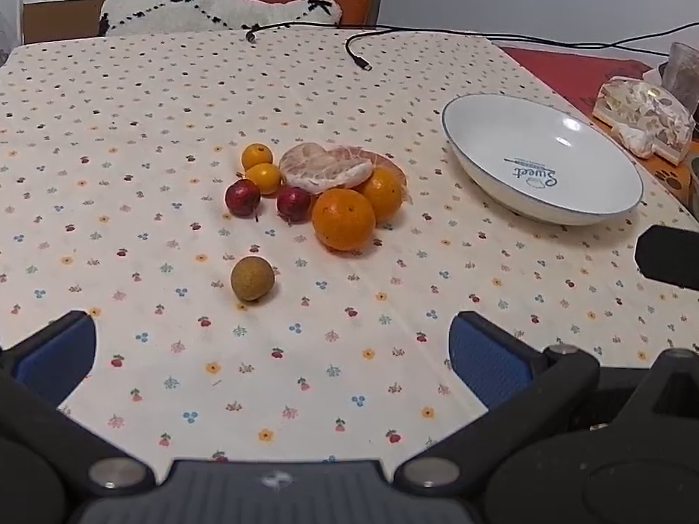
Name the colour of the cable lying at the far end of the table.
The cable is black.

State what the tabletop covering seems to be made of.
Printed fabric or soft plastic

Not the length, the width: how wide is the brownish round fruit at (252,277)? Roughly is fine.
It measures about 1 inch.

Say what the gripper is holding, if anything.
The gripper isn't holding anything; its jaws are open and empty.

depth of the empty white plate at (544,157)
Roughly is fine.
20 inches.

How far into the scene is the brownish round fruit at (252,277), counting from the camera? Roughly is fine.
Looks like 12 inches.

